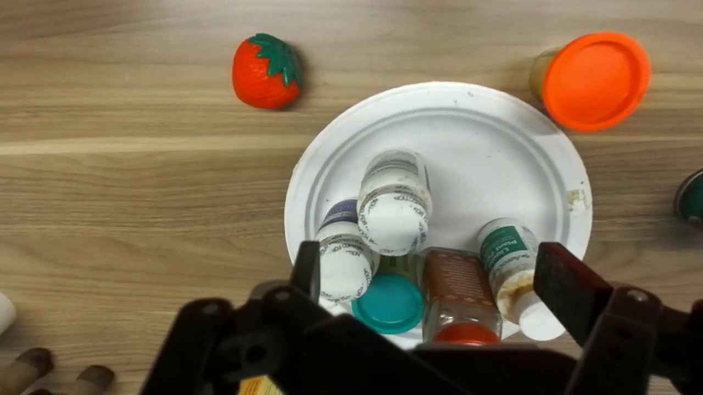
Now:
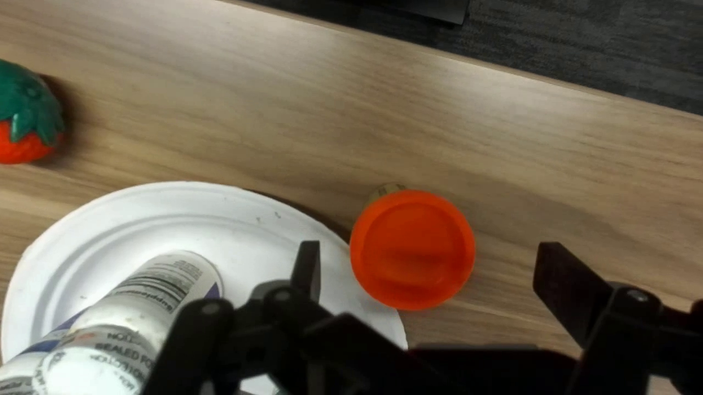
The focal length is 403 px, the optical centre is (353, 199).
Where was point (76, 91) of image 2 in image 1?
[298, 47]
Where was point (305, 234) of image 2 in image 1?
[494, 104]
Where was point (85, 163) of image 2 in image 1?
[314, 100]
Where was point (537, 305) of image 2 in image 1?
[699, 123]
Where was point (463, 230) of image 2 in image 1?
[638, 54]
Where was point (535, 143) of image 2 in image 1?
out of view
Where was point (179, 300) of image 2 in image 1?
[418, 169]
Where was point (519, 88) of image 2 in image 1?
out of view
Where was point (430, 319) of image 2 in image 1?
[601, 158]
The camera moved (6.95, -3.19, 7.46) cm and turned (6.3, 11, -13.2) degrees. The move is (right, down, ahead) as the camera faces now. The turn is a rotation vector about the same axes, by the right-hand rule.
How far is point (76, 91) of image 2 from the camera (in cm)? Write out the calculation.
In image 1: (298, 47)
Lens distortion: small
Without the rotation = (298, 47) rotated by (-6.3, -11, 13.2) degrees = (252, 74)
Disparity in x = 252 - 76 = 176 px
Pixels from centre = 252 - 353 = -101 px
Depth = (focal length * move right - pixels from centre * move ahead) / disparity = (403 * 6.95 - (-101) * 7.46) / 176 = (2800.85 - (-753.46)) / 176 = 3554.31 / 176 = 20.2 cm
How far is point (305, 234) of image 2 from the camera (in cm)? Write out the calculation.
In image 1: (494, 104)
Lens distortion: small
Without the rotation = (494, 104) rotated by (-6.3, -11, 13.2) degrees = (422, 177)
Disparity in x = 422 - 305 = 117 px
Pixels from centre = 422 - 353 = 69 px
Depth = (focal length * move right - pixels from centre * move ahead) / disparity = (403 * 6.95 - 69 * 7.46) / 117 = (2800.85 - 514.74) / 117 = 2286.11 / 117 = 19.5 cm
